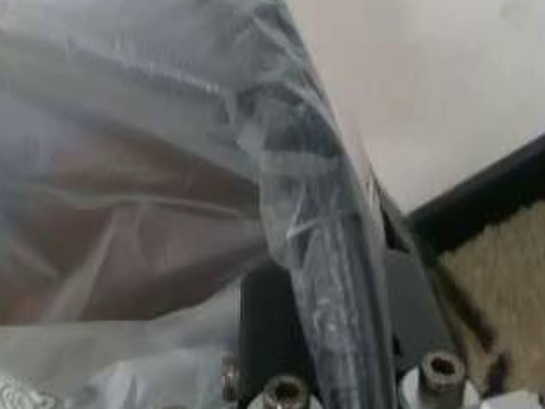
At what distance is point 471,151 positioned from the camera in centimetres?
48.3

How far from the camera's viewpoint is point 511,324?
1.517 feet

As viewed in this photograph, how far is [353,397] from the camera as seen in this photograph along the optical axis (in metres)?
0.090

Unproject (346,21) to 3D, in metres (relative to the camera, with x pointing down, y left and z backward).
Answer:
(-0.099, -0.054, -0.414)

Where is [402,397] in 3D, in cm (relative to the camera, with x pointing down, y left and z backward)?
(2.4, -2.1, -9.1)

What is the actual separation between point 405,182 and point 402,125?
0.145 feet

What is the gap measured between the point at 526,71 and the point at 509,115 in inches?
1.16

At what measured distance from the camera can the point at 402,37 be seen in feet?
1.400

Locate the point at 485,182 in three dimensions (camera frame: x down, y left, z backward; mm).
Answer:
(-13, -185, -494)

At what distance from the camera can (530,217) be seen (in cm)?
50.6

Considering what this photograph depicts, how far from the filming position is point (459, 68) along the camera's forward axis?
17.53 inches

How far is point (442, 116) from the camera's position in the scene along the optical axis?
463mm

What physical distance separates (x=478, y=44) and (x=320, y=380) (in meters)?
0.393

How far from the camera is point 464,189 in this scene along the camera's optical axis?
19.55 inches

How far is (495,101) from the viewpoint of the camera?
465 millimetres
